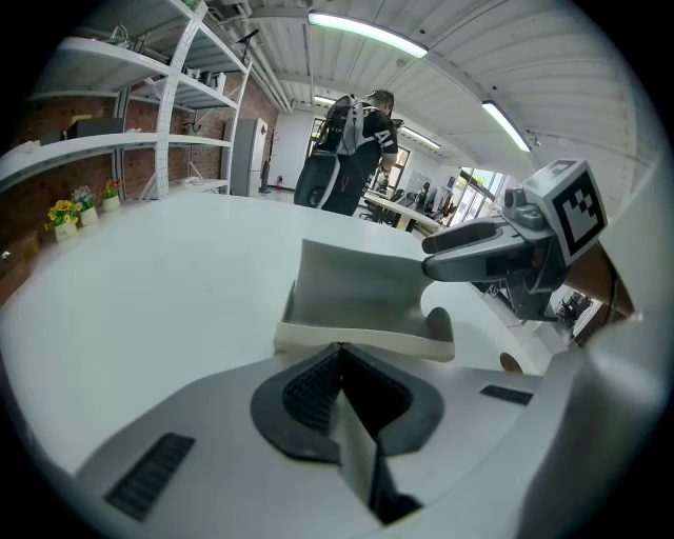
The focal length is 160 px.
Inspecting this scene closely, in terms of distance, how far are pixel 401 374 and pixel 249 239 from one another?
0.861 ft

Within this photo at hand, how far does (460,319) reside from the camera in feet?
0.663

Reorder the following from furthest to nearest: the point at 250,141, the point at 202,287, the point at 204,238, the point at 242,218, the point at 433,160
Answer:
the point at 433,160, the point at 250,141, the point at 242,218, the point at 204,238, the point at 202,287

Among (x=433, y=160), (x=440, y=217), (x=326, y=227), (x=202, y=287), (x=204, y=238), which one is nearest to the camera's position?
(x=202, y=287)

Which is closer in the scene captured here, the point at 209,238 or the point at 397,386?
the point at 397,386

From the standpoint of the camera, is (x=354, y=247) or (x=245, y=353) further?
(x=354, y=247)

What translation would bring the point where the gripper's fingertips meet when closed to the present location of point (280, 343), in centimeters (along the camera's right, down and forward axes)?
(-5.3, 0.6, 0.2)

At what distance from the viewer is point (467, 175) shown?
4307mm

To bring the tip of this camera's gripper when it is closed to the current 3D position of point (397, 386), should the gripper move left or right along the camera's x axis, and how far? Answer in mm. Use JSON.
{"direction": "right", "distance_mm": 20}

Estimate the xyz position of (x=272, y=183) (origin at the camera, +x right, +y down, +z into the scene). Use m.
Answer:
(-2.093, -2.634, 4.419)

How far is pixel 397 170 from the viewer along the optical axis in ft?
14.986

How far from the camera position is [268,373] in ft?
0.228

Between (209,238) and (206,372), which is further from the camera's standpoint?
(209,238)

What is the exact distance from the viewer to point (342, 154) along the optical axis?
0.940m

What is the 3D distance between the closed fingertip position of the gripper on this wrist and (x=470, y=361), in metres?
0.156

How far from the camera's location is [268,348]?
4.27 inches

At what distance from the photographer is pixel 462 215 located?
500.8cm

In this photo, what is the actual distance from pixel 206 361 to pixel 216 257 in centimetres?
14.1

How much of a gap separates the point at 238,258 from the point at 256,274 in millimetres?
43

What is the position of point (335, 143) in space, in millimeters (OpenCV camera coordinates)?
(-26, -834, 907)

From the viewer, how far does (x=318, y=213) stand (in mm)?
440

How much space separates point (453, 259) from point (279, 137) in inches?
218.93

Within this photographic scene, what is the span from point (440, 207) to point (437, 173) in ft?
4.192

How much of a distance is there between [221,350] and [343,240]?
0.277 m

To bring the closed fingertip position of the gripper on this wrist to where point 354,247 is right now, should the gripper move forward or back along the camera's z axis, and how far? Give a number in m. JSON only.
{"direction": "forward", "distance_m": 0.199}

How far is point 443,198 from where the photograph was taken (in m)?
4.958

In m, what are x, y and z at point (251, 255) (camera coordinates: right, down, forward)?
(-0.122, -0.017, 0.204)
